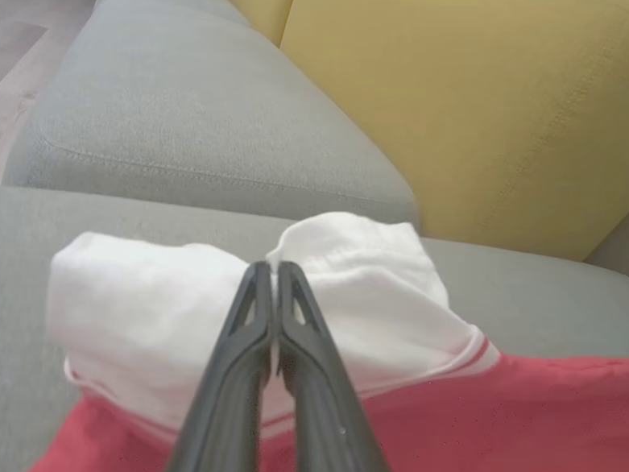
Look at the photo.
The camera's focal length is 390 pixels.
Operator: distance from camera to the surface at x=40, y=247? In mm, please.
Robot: Somewhere near 215 mm.
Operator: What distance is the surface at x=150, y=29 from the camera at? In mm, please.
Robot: Depth: 800 mm.
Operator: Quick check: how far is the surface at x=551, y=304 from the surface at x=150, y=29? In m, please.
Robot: Straight line: 0.864 m.
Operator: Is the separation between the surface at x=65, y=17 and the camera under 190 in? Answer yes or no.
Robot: yes
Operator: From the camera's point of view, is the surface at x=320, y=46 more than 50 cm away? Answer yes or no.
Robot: yes
